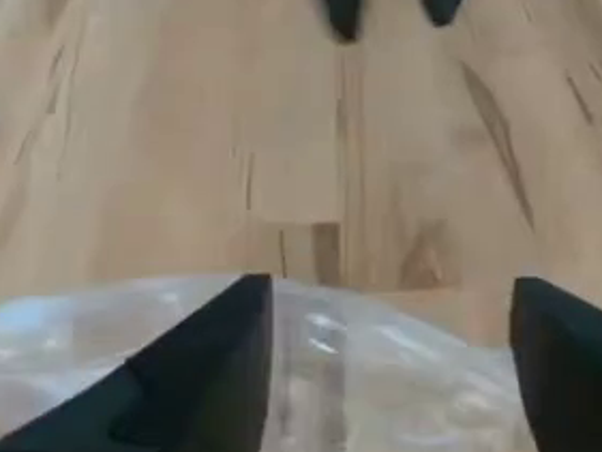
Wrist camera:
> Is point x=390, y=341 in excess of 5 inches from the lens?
Yep
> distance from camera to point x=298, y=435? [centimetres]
Somewhere near 21 centimetres.
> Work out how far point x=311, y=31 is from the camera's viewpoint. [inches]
I'd estimate 13 inches.
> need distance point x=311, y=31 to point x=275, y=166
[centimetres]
Around 9 centimetres.
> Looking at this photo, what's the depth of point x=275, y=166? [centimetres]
Around 28 centimetres.
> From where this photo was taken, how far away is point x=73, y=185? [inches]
Roughly 11 inches from the viewpoint.
